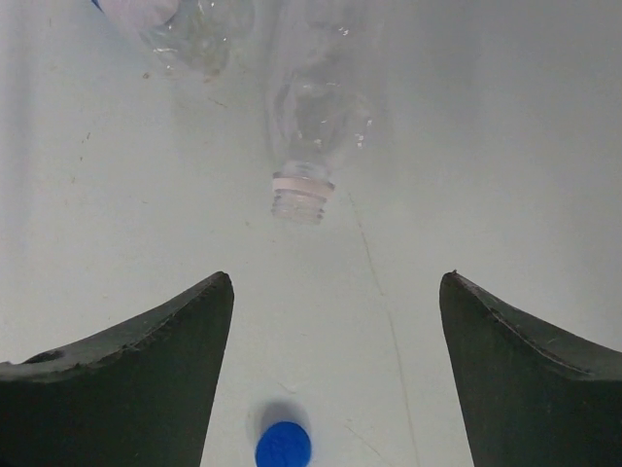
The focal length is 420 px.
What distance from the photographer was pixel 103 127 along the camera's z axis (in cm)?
29.3

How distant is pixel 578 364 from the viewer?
69 millimetres

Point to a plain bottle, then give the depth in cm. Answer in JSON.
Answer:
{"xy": [318, 108], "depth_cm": 26.0}

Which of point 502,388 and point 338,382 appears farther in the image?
point 338,382

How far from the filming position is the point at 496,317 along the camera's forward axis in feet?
0.320

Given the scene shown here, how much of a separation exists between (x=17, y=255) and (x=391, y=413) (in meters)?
0.266

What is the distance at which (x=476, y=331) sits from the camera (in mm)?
106

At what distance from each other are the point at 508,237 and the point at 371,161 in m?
0.089

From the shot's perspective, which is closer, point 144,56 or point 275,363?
point 275,363

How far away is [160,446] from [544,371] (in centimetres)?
8.1

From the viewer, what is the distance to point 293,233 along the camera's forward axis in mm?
253

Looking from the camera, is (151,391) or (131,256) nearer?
(151,391)

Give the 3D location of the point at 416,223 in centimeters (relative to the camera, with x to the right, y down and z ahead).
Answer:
(6.1, -0.6, 23.8)

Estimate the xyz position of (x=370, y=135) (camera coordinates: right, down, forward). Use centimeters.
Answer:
(3.6, -5.9, 25.1)

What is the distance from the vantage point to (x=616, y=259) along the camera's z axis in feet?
0.696

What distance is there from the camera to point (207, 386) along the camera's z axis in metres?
0.125

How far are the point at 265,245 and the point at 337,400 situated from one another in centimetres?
9.9

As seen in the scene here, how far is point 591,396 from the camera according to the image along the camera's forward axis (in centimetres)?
5.7
